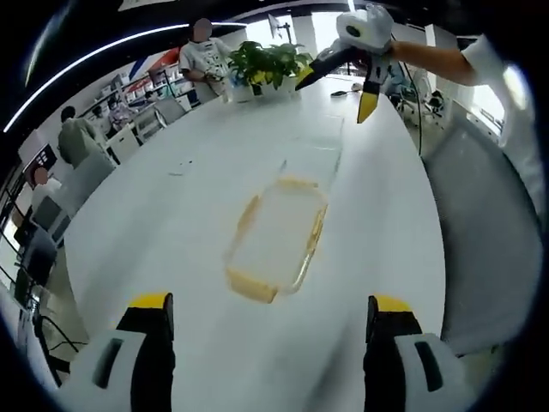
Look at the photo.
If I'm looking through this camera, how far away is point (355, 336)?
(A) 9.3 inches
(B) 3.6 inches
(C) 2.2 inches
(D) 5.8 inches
D
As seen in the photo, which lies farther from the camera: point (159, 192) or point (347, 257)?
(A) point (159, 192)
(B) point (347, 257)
A
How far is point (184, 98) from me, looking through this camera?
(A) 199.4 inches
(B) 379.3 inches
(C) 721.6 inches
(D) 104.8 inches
D
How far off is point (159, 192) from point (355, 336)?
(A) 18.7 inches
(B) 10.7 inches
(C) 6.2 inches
A
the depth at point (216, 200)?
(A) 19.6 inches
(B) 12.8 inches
B
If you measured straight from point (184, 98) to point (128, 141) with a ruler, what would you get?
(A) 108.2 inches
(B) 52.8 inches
B
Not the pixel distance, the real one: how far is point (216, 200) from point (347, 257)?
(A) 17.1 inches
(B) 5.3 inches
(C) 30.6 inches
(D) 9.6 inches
D
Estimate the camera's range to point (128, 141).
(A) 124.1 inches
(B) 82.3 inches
B
